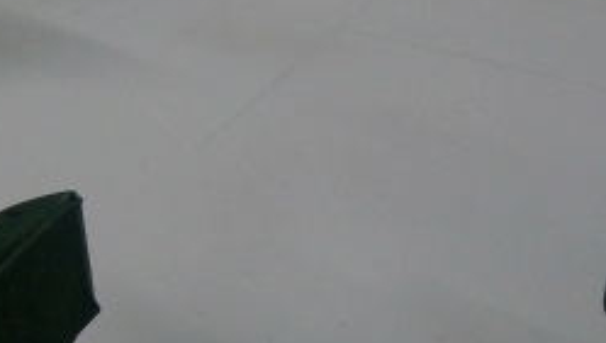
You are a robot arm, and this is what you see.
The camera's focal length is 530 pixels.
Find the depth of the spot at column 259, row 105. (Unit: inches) 9.5
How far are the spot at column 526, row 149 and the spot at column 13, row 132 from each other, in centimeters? 21.4
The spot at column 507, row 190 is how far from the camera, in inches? 7.8
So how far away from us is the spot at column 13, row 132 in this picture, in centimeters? 22.2
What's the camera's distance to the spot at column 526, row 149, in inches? 8.6
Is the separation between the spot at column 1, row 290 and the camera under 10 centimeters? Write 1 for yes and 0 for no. 1
